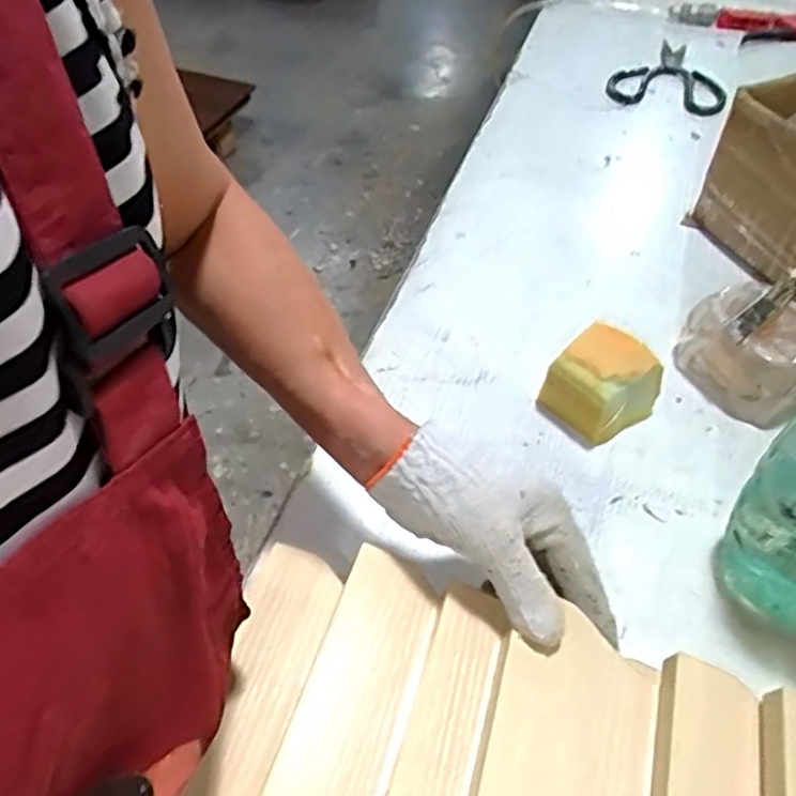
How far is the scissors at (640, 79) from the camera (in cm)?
92.0
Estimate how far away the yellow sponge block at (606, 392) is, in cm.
52.2
